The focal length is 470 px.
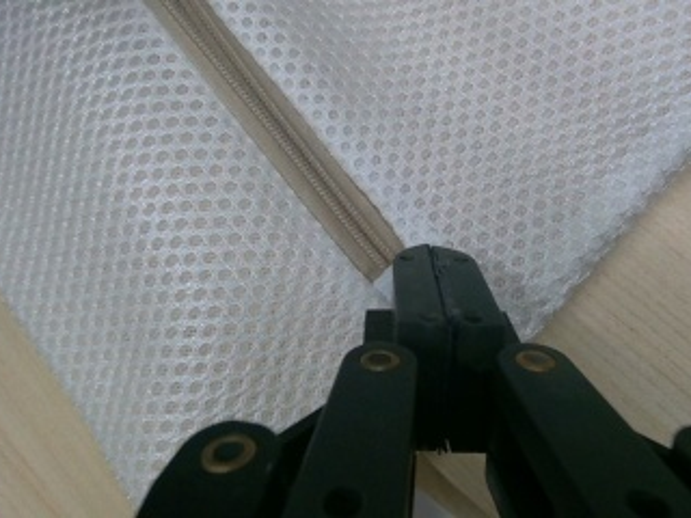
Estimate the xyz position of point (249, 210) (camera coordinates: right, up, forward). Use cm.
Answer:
(-2.5, 1.3, 12.7)

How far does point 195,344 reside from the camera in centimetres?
12.6

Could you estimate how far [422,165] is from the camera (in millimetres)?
117

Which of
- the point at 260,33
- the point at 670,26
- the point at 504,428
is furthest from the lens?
the point at 260,33

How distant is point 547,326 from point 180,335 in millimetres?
93

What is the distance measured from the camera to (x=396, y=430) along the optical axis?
2.19 inches

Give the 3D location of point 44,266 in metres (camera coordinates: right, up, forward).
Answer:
(-0.086, -0.002, 0.143)

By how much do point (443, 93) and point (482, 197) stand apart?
29 mm

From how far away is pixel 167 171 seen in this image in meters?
0.134

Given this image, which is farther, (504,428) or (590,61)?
(590,61)

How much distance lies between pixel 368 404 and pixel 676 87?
10.4 centimetres

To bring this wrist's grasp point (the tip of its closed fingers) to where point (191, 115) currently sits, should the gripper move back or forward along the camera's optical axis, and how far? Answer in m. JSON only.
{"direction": "forward", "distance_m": 0.024}

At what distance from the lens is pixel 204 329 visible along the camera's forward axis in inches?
4.96

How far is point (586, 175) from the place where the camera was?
0.106 m

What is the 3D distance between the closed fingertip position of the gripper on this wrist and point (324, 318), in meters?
0.027

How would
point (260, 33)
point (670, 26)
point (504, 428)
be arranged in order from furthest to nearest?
point (260, 33), point (670, 26), point (504, 428)

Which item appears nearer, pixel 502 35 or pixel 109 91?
pixel 502 35

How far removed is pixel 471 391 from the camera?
0.241 feet

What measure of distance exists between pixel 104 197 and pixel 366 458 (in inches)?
4.65

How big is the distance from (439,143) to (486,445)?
0.240 feet

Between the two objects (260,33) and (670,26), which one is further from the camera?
(260,33)

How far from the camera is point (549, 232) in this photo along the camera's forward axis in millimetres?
107

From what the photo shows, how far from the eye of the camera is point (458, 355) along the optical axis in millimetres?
73

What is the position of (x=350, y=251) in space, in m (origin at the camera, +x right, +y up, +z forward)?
(0.002, 0.002, 0.120)

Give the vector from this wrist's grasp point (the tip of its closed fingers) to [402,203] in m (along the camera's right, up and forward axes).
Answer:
(-0.005, 0.020, 0.006)

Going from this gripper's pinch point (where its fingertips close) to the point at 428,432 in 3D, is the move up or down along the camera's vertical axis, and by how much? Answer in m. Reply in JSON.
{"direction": "down", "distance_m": 0.022}

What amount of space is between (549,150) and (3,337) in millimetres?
160
